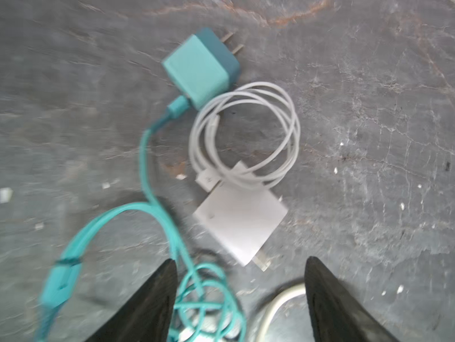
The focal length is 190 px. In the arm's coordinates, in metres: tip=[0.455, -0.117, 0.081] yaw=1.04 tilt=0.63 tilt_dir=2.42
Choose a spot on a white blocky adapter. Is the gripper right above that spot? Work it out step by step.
White blocky adapter: pixel (241, 222)
Going straight down, the gripper lands at: (234, 249)
Gap right in the picture ≈ 0.005 m
Gap up in the picture ≈ 0.018 m
Picture right, in the arm's axes = (cos(yaw), sin(yaw)) = (cos(1.04), sin(1.04)) = (0.506, 0.862)
Picture up, in the arm's axes = (-sin(yaw), cos(yaw)) = (-0.862, 0.506)
Move = gap right * picture right + gap up * picture up = 0.005 * (0.506, 0.862) + 0.018 * (-0.862, 0.506) = (-0.013, 0.013) m
Target = tip + move = (0.455, -0.117) + (-0.013, 0.013) = (0.442, -0.104) m
Distance to move = sqrt((-0.013)^2 + 0.013^2) = 0.018 m
Lined up (within 0.02 m)? 0.018 < 0.02, so yes
